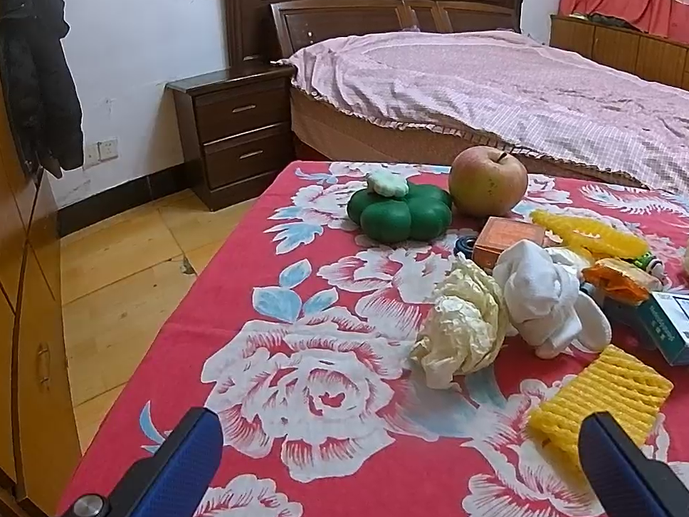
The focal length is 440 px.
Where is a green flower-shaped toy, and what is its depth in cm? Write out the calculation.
Pixel: (397, 210)
Endpoints: (352, 197), (448, 226)
Size in pixels = √((448 - 352)² + (226 - 197)²) = 100 px
True size ≈ 9.1 cm
Depth = focal length × true size / size in pixels = 440 × 9.1 / 100 = 40.0 cm
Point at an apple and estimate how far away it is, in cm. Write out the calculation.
Pixel: (487, 181)
Endpoints: (449, 175), (526, 190)
Size in pixels = √((526 - 449)² + (190 - 175)²) = 78 px
True size ≈ 7.2 cm
Depth = focal length × true size / size in pixels = 440 × 7.2 / 78 = 40.6 cm
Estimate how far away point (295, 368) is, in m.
0.259
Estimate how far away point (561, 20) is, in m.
2.865
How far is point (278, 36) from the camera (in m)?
1.612
